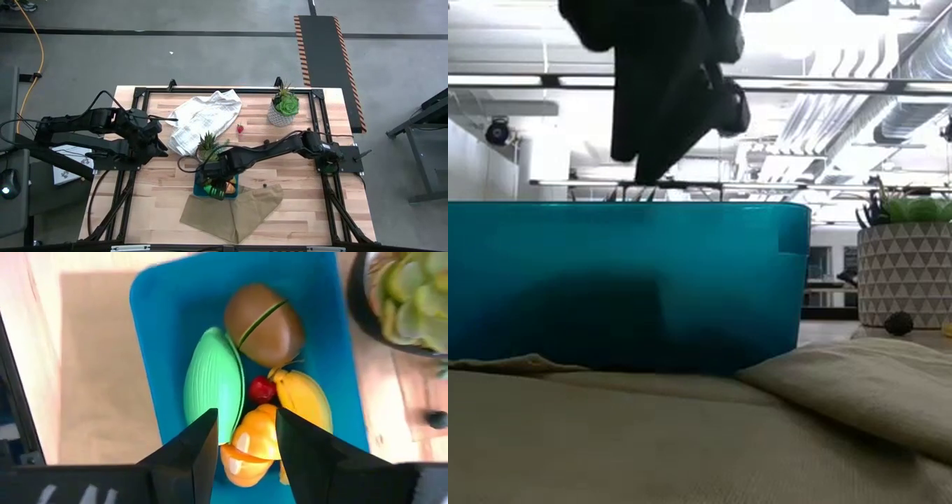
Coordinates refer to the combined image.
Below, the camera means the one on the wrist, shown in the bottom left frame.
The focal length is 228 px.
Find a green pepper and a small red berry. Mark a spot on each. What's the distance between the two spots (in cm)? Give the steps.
Green pepper: pixel (213, 386), depth: about 16.4 cm
Small red berry: pixel (260, 388), depth: about 18.4 cm
Difference in the image plane: about 3.7 cm
Depth difference = 18.4 - 16.4 = 2.0 cm
Distance = sqrt(difference in the image plane^2 + depth difference^2) = sqrt(3.7^2 + 2.0^2) = 4.2 cm
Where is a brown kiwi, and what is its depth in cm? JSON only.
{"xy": [265, 322], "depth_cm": 15.0}
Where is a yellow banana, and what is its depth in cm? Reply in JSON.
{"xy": [304, 395], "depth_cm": 16.9}
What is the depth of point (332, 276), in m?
0.13
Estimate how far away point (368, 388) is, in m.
0.19
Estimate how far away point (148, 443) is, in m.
0.23
